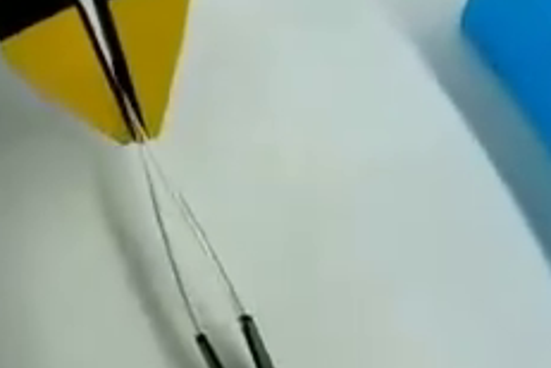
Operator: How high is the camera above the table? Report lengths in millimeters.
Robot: 145 mm.
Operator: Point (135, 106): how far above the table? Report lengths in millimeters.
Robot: 38 mm.
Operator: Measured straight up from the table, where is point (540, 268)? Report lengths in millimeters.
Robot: 0 mm.
